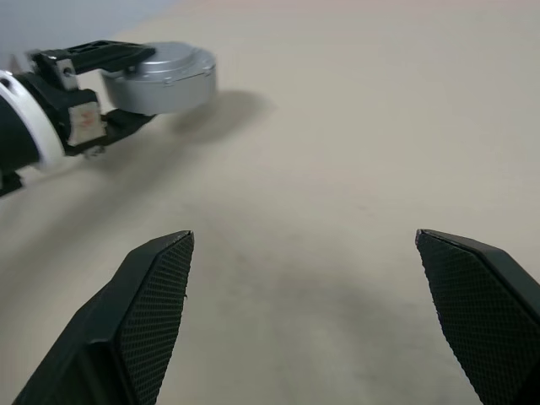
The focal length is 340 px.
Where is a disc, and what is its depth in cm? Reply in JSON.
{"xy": [164, 74], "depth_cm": 26.5}
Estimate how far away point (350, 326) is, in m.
0.161
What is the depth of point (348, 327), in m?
0.162
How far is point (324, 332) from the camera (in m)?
0.165
